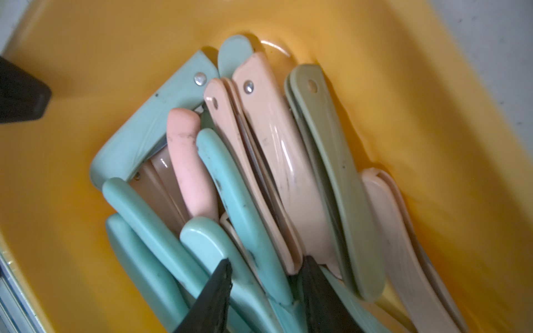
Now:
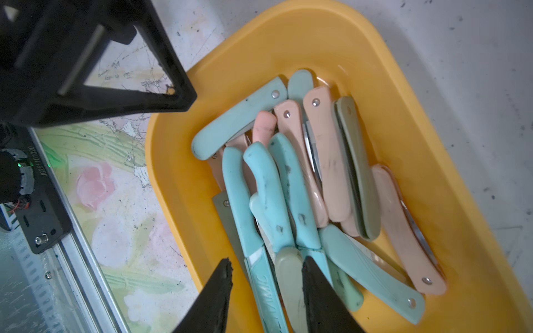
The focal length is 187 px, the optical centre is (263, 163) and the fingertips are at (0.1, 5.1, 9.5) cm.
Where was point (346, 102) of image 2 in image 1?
[307, 74]
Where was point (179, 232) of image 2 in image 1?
[49, 319]
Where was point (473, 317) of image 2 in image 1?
out of view
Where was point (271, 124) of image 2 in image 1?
[188, 127]
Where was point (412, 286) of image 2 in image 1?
out of view
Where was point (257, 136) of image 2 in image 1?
[172, 148]
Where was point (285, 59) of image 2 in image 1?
[211, 22]
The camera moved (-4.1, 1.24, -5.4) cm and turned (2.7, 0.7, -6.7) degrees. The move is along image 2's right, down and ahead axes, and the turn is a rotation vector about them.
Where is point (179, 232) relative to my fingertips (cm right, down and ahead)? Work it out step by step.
Same point in image 1: (49, 319)
Lens distortion: small
With the camera's turn undone = (49, 319) rotated by (-2.7, -0.7, 6.7) degrees = (17, 309)
Disparity in x = 17 - 179 = -162 px
Pixels from centre = 17 - 263 = -246 px
Depth = (focal length * move right - pixels from centre * move ahead) / disparity = (187 * (-4.1) - (-246) * (-5.4)) / (-162) = (-766.7 - 1328.4) / (-162) = -2095.1 / (-162) = 12.9 cm
Right of the camera ≈ -5.8 cm
Down from the camera ≈ 4.5 cm
From the fingertips = (right, down, depth) - fingertips = (-5.8, 4.5, 12.9) - (0.1, 5.1, 9.5) = (-5.9, -0.6, 3.4) cm
Is that point where the fingertips would close? no
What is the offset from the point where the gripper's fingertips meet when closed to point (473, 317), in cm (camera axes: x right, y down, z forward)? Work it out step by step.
Same point in image 1: out of view, so can't triangulate
Estimated depth ≈ 11.7 cm
Right of the camera ≈ 13.2 cm
Down from the camera ≈ 9.0 cm
From the fingertips = (right, down, depth) - fingertips = (13.2, 9.0, 11.7) - (0.1, 5.1, 9.5) = (13.1, 3.9, 2.2) cm
Is that point where the fingertips would close? no
